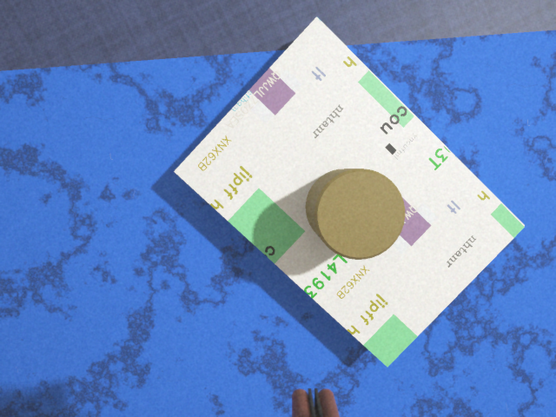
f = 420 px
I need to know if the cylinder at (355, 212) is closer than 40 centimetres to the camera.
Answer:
Yes
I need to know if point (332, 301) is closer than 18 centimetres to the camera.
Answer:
No
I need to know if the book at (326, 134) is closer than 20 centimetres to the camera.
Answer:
No
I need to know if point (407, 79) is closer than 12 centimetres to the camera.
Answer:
No
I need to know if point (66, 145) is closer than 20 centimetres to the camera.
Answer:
No
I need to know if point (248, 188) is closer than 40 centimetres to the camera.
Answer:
Yes
